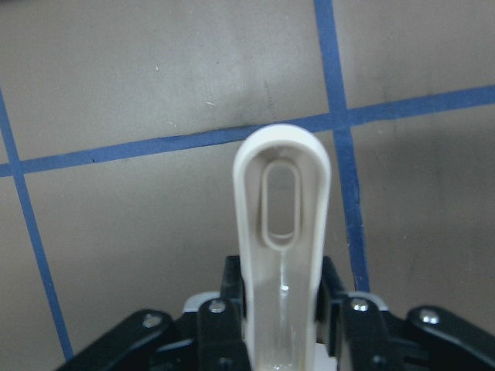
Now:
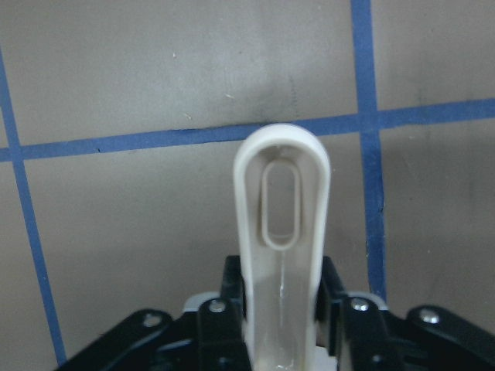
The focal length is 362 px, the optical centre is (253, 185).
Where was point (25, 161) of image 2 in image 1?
[25, 175]
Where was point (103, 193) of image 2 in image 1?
[99, 201]
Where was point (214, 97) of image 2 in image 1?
[197, 105]
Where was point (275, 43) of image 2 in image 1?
[249, 52]
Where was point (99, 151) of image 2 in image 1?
[93, 161]
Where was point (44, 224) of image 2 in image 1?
[46, 233]
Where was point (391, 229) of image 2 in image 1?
[368, 218]
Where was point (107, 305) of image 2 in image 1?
[109, 306]
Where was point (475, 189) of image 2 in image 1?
[442, 177]
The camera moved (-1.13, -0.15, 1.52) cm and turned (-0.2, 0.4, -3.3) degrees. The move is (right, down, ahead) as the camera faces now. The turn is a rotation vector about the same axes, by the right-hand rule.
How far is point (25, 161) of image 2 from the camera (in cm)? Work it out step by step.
In image 1: (25, 175)
Lens distortion: small
Corrected for the turn = (25, 175) rotated by (0.2, -0.4, 3.3) degrees = (22, 160)
Disparity in x = 22 - 25 = -3 px, too small to triangulate
Estimated depth ~ 25.4 cm
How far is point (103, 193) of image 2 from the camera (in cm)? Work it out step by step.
In image 1: (99, 201)
Lens distortion: small
Corrected for the turn = (99, 201) rotated by (0.2, -0.4, 3.3) degrees = (95, 191)
Disparity in x = 95 - 103 = -8 px, too small to triangulate
Estimated depth ~ 24.4 cm
